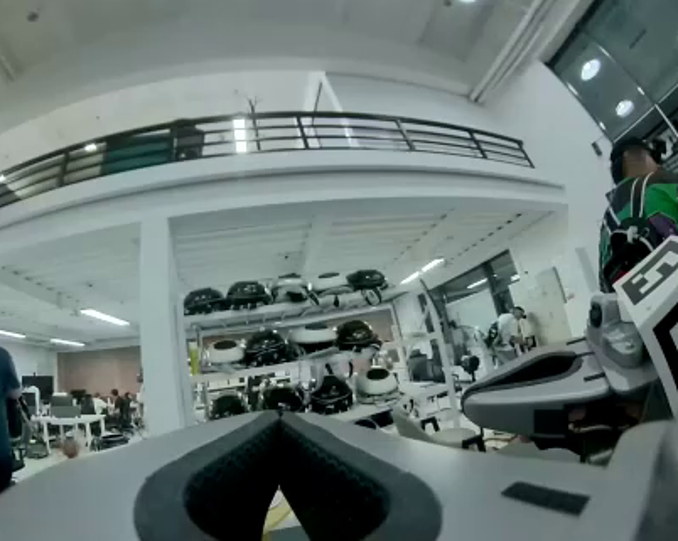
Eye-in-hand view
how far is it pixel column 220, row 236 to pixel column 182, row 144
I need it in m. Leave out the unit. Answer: 1.07
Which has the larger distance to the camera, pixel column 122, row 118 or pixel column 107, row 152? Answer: pixel column 122, row 118
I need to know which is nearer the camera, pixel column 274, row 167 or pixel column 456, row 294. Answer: pixel column 274, row 167
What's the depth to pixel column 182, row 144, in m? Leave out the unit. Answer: 2.14
